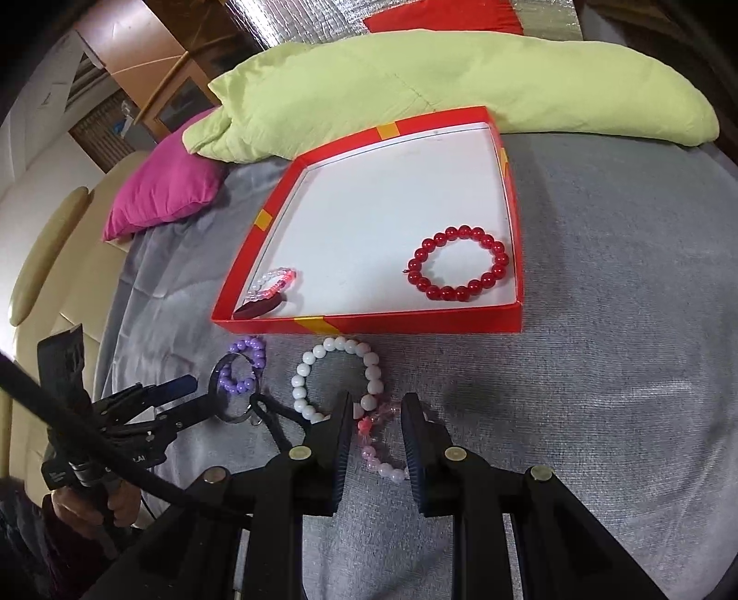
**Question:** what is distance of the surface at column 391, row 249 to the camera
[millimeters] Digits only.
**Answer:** 208

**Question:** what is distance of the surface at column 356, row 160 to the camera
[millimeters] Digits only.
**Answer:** 308

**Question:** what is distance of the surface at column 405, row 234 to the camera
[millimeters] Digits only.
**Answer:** 209

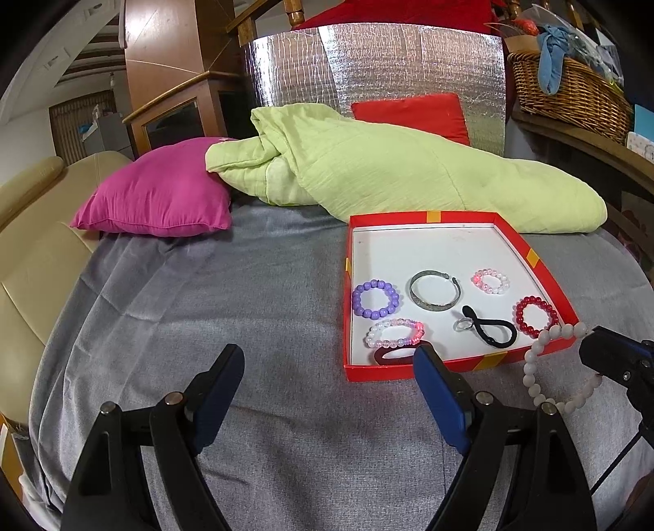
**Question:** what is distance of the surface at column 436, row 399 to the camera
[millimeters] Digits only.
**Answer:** 83

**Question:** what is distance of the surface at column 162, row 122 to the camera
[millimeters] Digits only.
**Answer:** 642

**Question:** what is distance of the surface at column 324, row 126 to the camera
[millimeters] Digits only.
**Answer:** 392

